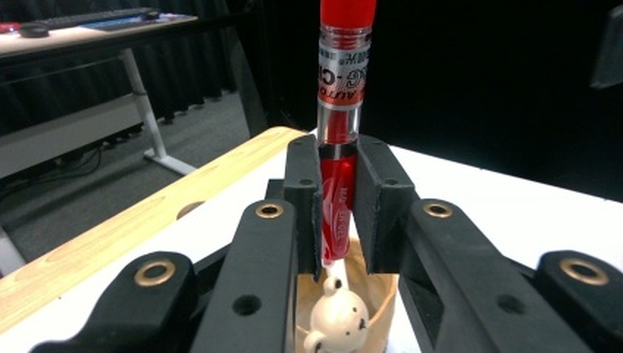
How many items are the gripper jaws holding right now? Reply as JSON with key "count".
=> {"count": 1}
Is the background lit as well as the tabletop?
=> No, the tabletop is bright while the background is mostly dark.
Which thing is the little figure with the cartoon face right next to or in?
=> the tan cup
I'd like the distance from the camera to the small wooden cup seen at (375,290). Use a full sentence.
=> From where the picture was taken, the small wooden cup seen at (375,290) is about 20.4 cm away.
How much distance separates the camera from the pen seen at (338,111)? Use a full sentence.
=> The estimated depth of the pen seen at (338,111) from the camera is 7.8 cm.
